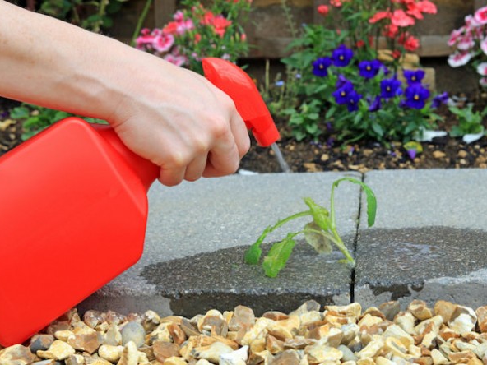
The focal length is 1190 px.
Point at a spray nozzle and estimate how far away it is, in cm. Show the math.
Position in the image: (243, 98)
Edge pixels: (212, 57), (275, 140)
Apparent size = sqrt((275 - 212)^2 + (140 - 57)^2) = 104 px
Actual size ≈ 8.3 cm
Distance = focal length * actual size / apparent size = 1190 * 8.3 / 104 = 95.0 cm
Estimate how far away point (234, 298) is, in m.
0.93
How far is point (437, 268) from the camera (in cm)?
95.9
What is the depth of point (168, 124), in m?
0.87
